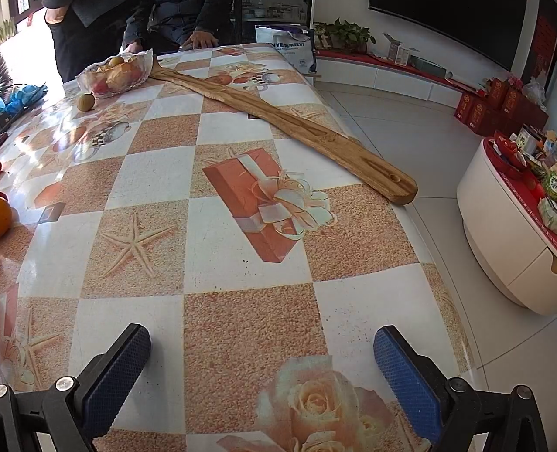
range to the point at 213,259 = 5.3 inches
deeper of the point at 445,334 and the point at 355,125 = the point at 355,125
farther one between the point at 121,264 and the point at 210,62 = the point at 210,62
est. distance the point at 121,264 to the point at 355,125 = 59.2 inches
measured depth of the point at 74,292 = 4.4 inches
